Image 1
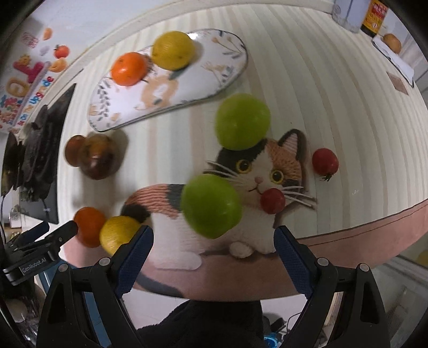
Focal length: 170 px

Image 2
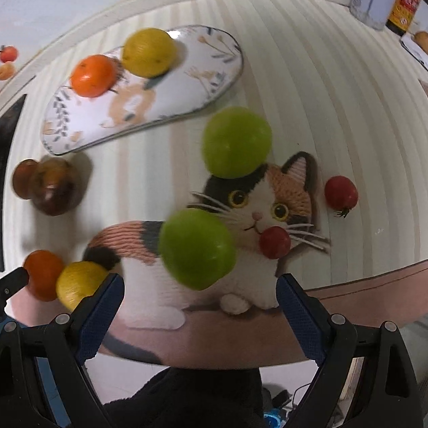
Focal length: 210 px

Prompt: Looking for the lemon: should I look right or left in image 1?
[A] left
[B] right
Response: A

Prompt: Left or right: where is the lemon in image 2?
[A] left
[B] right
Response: A

